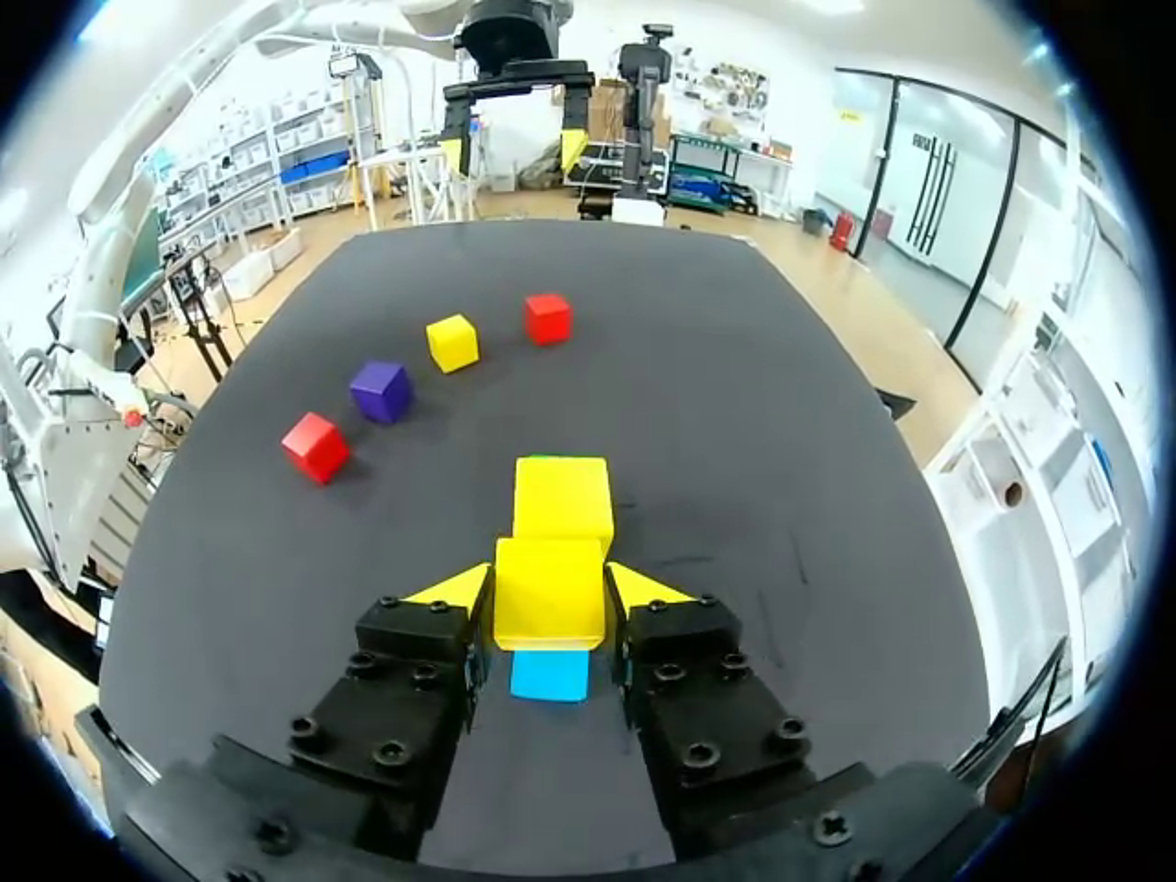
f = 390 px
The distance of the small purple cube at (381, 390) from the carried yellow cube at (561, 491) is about 17.1cm.
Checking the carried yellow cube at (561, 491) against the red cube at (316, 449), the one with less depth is the carried yellow cube.
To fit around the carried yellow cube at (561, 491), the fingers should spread 3.0cm.
